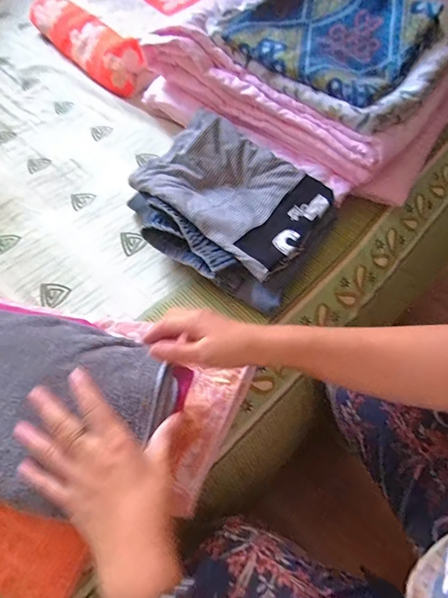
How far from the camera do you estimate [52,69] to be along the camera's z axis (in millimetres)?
910

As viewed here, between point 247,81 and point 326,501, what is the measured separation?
36.15 inches

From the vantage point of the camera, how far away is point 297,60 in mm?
593

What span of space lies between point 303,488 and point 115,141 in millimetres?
894

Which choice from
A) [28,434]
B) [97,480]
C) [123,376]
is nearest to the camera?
[97,480]

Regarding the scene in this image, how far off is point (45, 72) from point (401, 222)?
2.973ft

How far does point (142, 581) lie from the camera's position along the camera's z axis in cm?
27.0

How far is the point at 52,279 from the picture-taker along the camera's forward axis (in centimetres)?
58.4

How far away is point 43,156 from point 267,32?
48.9cm

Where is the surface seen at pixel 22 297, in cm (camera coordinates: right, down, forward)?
(-30.4, -0.4, 56.6)

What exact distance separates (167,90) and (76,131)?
0.22 m

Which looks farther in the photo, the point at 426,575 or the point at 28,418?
the point at 426,575

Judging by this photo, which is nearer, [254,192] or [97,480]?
[97,480]

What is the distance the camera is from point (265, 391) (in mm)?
528

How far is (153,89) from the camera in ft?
2.45

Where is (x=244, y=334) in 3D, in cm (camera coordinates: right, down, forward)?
(2.2, 3.7, 39.4)

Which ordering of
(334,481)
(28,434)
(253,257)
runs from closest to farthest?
(28,434) < (253,257) < (334,481)

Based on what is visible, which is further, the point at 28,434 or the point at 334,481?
the point at 334,481

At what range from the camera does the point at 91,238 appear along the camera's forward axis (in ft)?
2.05

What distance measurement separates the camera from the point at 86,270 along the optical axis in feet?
1.94

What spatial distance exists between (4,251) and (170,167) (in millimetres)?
308

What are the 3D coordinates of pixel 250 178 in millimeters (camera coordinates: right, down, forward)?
(45, -206, 624)

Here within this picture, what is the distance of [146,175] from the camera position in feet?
2.06
